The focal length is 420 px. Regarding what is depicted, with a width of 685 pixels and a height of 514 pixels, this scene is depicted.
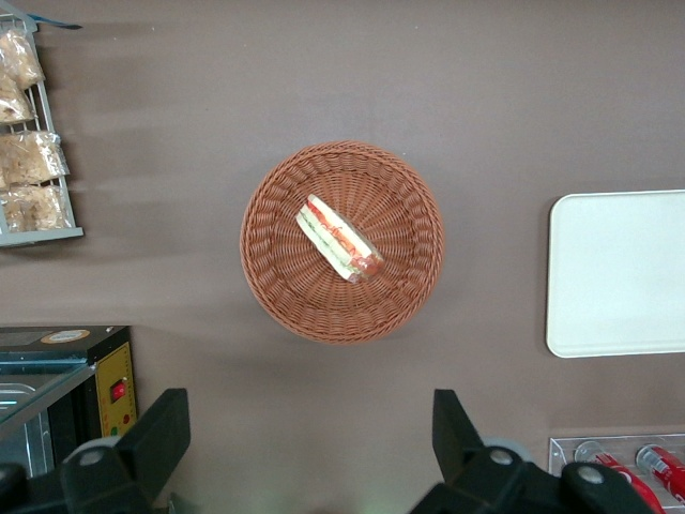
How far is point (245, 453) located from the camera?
0.673m

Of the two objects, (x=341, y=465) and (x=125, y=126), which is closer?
(x=125, y=126)

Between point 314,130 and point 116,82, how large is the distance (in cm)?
28.5

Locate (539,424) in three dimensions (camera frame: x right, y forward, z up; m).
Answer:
(0.320, 0.678, -0.266)

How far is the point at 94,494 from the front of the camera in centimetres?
8.3

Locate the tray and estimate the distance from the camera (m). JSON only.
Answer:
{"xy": [618, 273], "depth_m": 0.634}

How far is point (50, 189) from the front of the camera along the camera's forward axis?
1.856 ft

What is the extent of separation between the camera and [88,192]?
604 mm

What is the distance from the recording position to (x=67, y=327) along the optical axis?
626 millimetres

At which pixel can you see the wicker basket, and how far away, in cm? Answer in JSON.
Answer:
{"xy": [289, 273], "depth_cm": 61.3}

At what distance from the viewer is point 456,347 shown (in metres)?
0.653

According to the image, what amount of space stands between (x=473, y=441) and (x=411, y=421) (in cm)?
60.4

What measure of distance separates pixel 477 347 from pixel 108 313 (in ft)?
1.889

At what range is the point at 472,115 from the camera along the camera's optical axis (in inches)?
23.54

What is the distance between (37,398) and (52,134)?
1.144 feet

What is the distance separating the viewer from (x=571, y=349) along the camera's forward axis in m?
0.651

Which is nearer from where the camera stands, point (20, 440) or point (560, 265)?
point (20, 440)

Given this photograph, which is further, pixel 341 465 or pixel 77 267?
pixel 341 465

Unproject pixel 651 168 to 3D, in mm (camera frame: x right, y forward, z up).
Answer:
(454, 612, 139)
